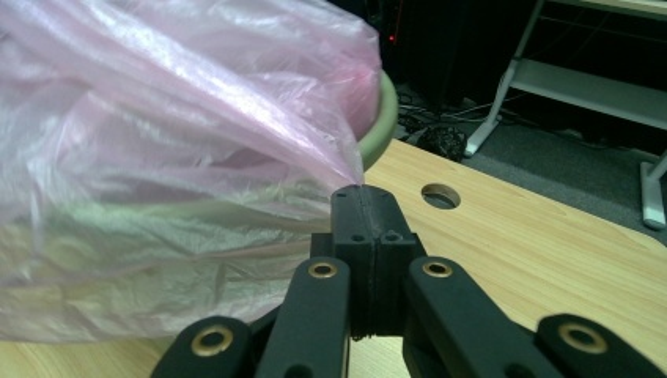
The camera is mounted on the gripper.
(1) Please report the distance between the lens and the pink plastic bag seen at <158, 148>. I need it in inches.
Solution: 5.1
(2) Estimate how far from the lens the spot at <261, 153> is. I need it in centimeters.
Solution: 13.6
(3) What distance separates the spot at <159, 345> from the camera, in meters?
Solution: 0.269
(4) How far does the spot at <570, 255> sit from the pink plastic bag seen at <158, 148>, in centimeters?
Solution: 41.5
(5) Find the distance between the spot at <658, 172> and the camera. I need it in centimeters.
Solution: 155.2
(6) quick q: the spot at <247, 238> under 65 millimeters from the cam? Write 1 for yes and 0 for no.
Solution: 0
